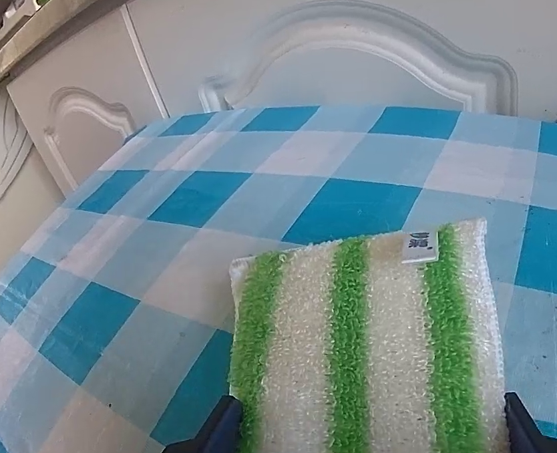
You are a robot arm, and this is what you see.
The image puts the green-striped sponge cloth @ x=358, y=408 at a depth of 0.102 m.
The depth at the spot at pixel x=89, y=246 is 0.278 m.
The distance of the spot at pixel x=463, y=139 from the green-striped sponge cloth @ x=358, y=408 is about 0.198 m.
